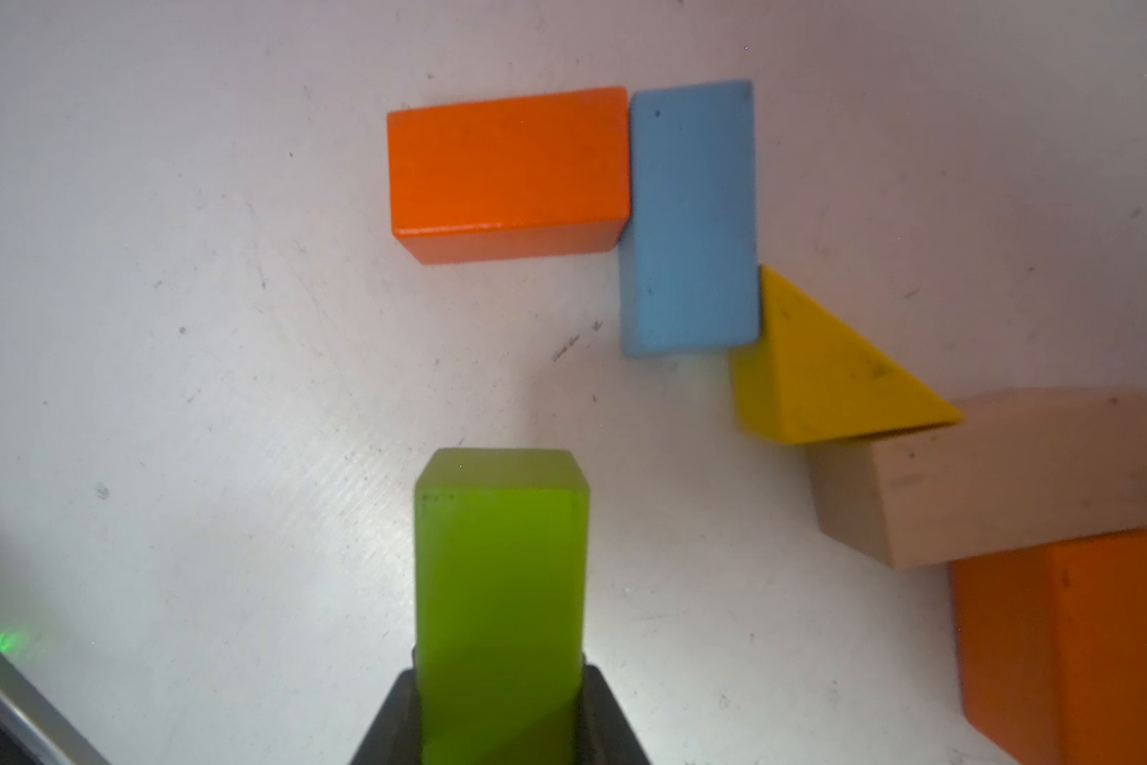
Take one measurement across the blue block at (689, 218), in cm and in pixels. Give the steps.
Physical span ≈ 2.9 cm
Endpoints: (630, 220), (754, 216)
Span in pixels = √((754 − 630)² + (220 − 216)²) = 124 px
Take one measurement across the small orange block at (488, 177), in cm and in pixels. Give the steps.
Physical span ≈ 5.9 cm
Endpoints: (390, 184), (628, 168)
Span in pixels = √((628 − 390)² + (184 − 168)²) = 239 px
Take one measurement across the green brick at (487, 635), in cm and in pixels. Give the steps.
Physical span ≈ 2.8 cm
Endpoints: (417, 635), (581, 635)
Span in pixels = 581 − 417 = 164 px
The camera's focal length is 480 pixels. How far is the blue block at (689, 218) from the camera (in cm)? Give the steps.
Distance from the camera = focal length × physical span ÷ span in pixels = 480 × 2.9 ÷ 124 = 11.2 cm
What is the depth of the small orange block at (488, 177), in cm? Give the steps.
Distance from the camera = focal length × physical span ÷ span in pixels = 480 × 5.9 ÷ 239 = 11.8 cm
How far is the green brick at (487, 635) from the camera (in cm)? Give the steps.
Distance from the camera = focal length × physical span ÷ span in pixels = 480 × 2.8 ÷ 164 = 8.2 cm
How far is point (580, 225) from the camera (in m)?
0.120
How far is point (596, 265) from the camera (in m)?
0.145
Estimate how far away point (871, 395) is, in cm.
11.4
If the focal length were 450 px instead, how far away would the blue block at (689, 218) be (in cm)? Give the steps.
Distance from the camera = focal length × physical span ÷ span in pixels = 450 × 2.9 ÷ 124 = 10.5 cm
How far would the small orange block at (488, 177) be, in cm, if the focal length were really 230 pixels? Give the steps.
Distance from the camera = focal length × physical span ÷ span in pixels = 230 × 5.9 ÷ 239 = 5.7 cm
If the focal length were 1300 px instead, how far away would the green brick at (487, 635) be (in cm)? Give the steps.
Distance from the camera = focal length × physical span ÷ span in pixels = 1300 × 2.8 ÷ 164 = 22.2 cm
